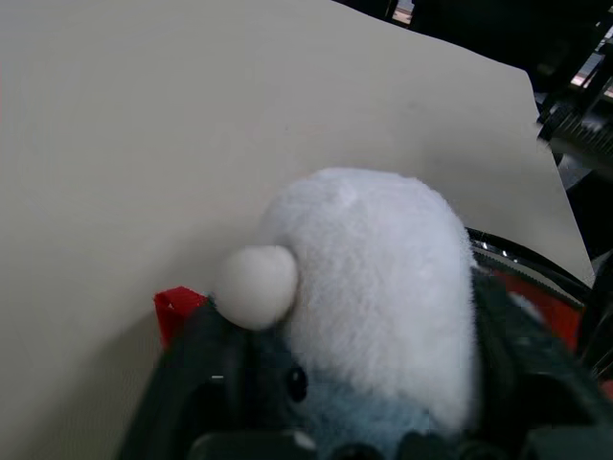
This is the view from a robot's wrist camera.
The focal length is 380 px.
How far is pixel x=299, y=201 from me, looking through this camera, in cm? 7.5 cm
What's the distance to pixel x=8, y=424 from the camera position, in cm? 9.2 cm
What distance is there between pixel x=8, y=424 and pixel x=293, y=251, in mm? 86 mm
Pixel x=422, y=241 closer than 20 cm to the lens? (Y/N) Y
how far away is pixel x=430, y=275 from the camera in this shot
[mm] 65 mm
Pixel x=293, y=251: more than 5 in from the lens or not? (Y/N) N
